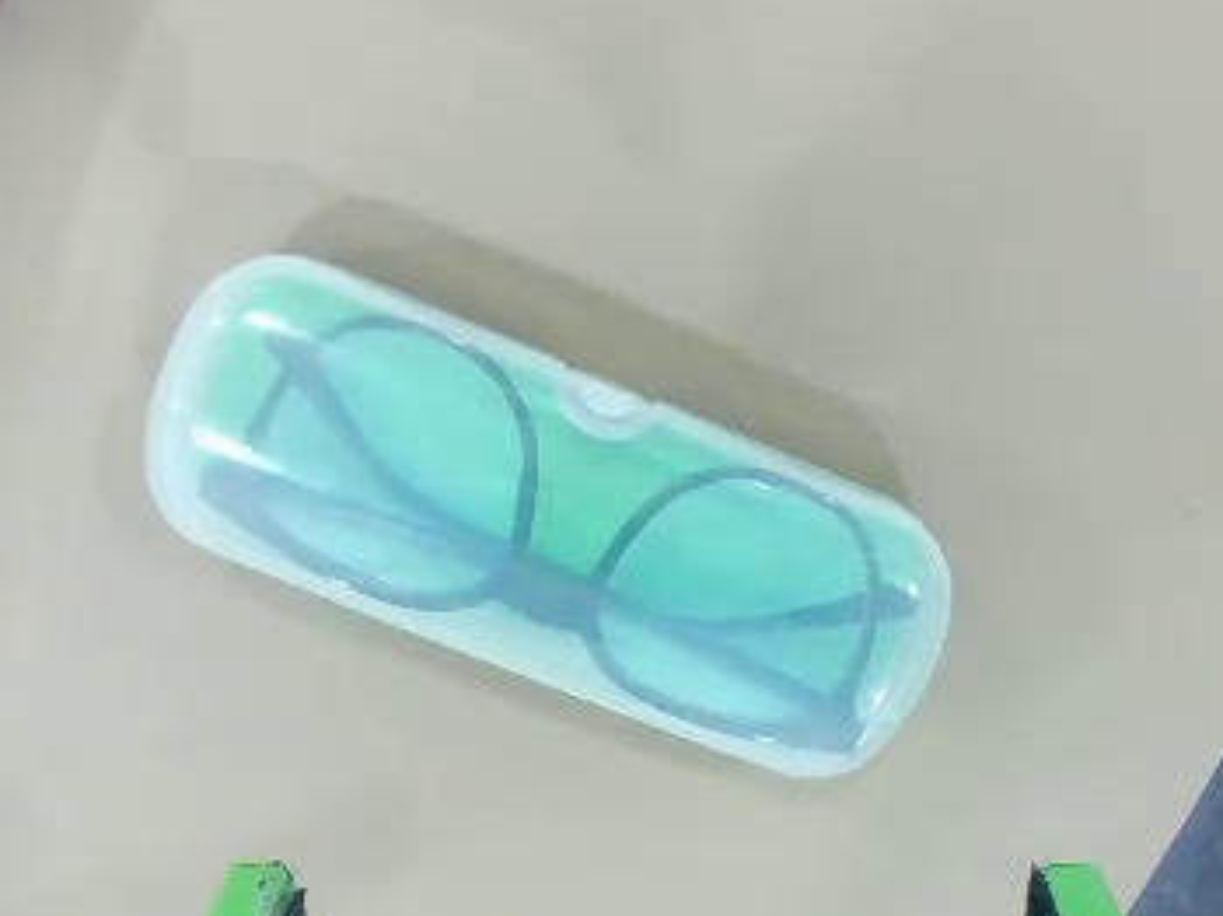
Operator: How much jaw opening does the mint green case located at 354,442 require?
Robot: 6.1cm.
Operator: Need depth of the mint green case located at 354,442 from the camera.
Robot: 23.2cm.
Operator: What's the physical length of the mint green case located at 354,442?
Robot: 16.5cm.
